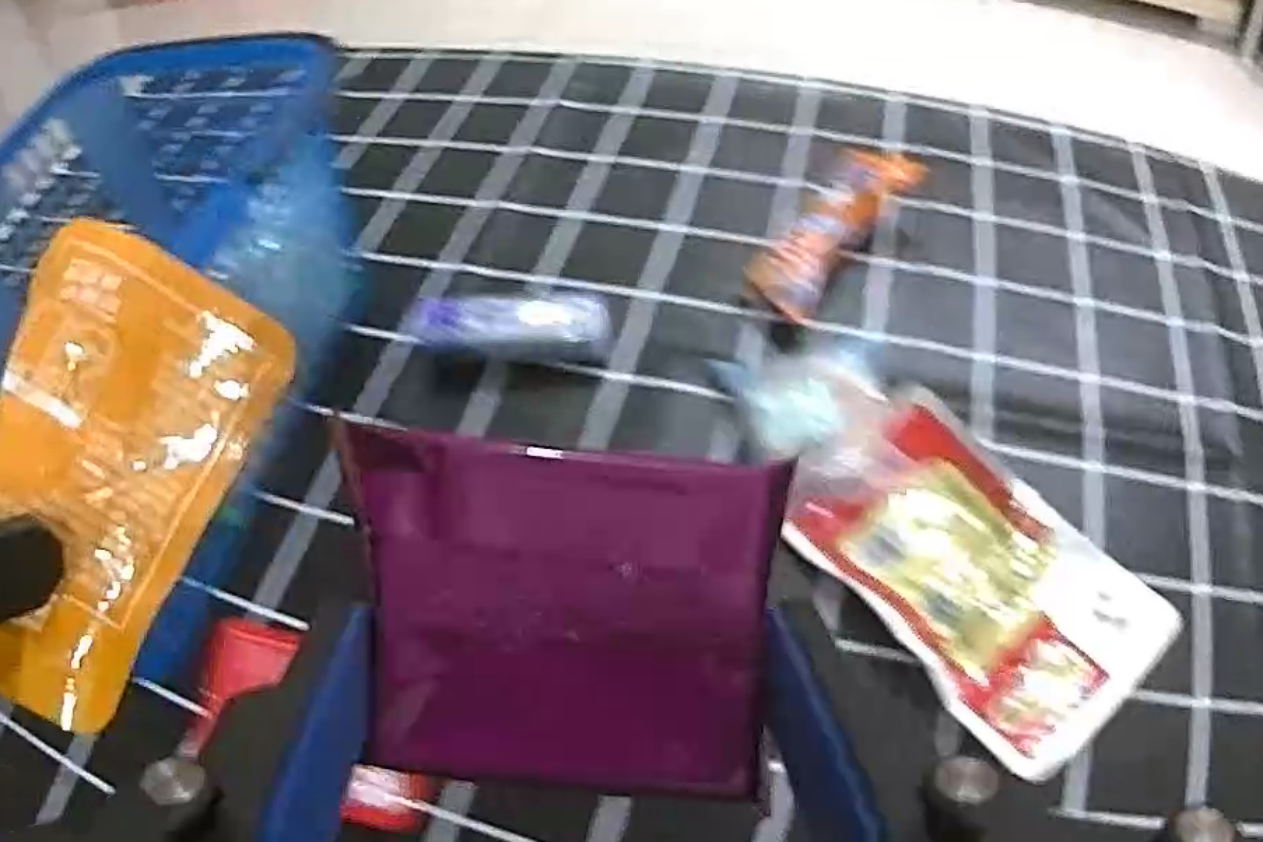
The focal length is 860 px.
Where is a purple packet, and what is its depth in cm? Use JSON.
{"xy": [567, 607], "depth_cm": 11.4}
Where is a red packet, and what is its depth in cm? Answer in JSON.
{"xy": [1025, 627], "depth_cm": 25.6}
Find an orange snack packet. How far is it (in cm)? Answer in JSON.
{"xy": [140, 393], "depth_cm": 14.8}
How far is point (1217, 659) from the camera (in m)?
0.24
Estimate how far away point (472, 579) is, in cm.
11.6
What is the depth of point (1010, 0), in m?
1.31
